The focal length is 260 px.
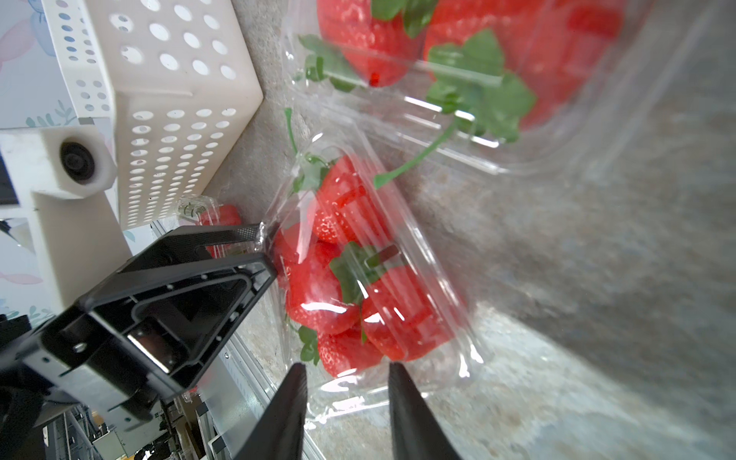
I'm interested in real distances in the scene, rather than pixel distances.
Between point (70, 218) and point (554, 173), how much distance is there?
0.694ft

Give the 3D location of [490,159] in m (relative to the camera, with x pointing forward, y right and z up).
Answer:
(0.091, 0.049, 0.023)

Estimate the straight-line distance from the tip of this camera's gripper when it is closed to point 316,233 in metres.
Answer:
0.055

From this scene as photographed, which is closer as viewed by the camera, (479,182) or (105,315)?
(479,182)

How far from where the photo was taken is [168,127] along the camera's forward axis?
0.156 metres

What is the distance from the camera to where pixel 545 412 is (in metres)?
0.101

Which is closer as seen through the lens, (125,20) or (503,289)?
(503,289)

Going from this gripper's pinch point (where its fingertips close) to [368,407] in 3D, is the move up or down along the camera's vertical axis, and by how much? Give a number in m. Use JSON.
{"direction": "down", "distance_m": 0.068}

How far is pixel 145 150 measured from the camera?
0.165m

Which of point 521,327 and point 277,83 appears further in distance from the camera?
point 277,83

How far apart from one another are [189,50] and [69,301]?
0.135m

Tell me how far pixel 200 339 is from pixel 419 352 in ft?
0.381

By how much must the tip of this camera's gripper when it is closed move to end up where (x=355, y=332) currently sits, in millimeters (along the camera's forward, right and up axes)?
(20, 1, 8)

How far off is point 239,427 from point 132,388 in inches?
19.01

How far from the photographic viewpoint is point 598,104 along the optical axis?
0.230ft

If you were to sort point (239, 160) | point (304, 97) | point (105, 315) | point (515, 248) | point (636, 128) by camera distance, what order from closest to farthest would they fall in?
point (636, 128), point (515, 248), point (105, 315), point (304, 97), point (239, 160)

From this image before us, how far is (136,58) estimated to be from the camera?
12.4cm

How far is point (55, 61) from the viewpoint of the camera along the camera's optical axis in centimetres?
43.8

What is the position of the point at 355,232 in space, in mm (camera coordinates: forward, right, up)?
(104, 1, -1)

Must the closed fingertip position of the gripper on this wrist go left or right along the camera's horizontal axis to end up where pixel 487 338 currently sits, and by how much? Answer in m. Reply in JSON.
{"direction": "right", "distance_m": 0.058}

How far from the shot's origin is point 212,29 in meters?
0.159

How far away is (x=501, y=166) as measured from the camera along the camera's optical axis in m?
0.090

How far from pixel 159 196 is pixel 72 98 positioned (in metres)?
0.214

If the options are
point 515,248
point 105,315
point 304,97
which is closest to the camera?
point 515,248

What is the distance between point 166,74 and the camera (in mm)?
134

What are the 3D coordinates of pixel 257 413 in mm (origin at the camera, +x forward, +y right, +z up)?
(387, -140, -257)

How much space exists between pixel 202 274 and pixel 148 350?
0.043 metres
